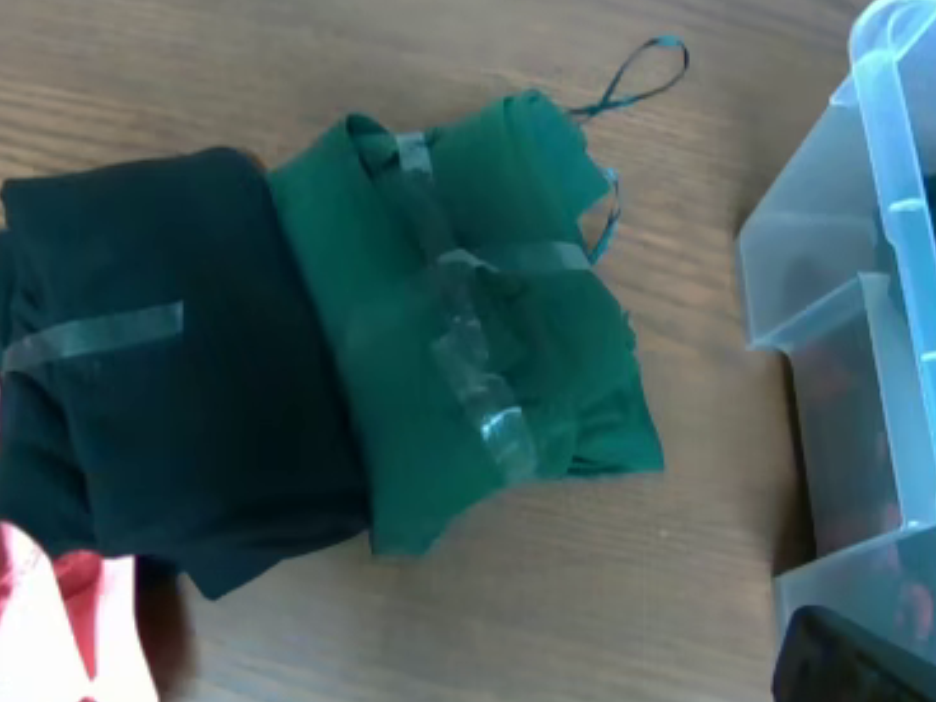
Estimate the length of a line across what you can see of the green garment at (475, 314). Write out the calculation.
True size ≈ 14.9 cm
Edge pixels: (425, 137), (522, 477)
Apparent size = √((522 - 425)² + (477 - 137)²) = 354 px
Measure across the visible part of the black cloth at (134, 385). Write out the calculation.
True size ≈ 12.1 cm
Edge pixels: (2, 406), (326, 356)
Apparent size = √((326 - 2)² + (406 - 356)²) = 328 px
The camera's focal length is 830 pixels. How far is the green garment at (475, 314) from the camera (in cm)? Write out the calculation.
Distance = focal length × true size / apparent size = 830 × 14.9 / 354 = 34.9 cm
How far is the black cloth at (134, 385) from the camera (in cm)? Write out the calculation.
Distance = focal length × true size / apparent size = 830 × 12.1 / 328 = 30.6 cm
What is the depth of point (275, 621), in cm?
33.1
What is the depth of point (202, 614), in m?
0.330
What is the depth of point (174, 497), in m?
0.280
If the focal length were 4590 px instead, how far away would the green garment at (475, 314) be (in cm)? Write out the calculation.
Distance = focal length × true size / apparent size = 4590 × 14.9 / 354 = 193.2 cm
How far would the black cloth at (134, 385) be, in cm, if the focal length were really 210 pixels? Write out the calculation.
Distance = focal length × true size / apparent size = 210 × 12.1 / 328 = 7.7 cm
